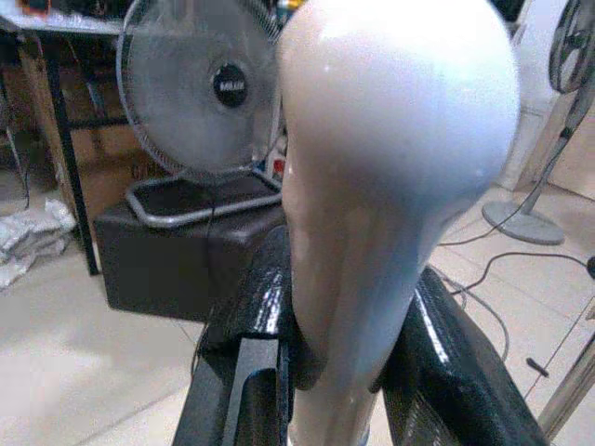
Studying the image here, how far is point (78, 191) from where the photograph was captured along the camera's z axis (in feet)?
3.257

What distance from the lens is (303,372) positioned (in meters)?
0.069

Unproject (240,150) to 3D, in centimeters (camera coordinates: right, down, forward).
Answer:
(-15.2, -17.5, 93.0)

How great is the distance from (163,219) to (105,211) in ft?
0.543

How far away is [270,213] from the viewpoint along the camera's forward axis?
98.4cm

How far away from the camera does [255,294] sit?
0.064 metres

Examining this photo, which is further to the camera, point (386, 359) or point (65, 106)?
point (65, 106)

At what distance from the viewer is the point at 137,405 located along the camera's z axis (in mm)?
817

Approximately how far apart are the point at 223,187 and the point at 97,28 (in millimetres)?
458

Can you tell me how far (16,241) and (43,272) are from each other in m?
0.114

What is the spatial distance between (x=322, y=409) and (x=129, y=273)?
97.4 cm

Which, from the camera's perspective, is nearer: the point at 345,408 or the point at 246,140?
the point at 345,408

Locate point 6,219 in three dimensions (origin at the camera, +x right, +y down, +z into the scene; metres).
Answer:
(-0.921, -0.005, 1.171)

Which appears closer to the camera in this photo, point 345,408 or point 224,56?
point 345,408

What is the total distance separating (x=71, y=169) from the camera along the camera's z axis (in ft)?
3.138

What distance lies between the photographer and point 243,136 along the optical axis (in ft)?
3.026

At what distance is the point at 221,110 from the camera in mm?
851

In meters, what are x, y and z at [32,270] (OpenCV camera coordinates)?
(-0.787, 0.144, 1.097)

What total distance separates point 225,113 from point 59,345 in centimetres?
68.2

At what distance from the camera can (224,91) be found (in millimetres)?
828

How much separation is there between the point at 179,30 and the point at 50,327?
77.7cm
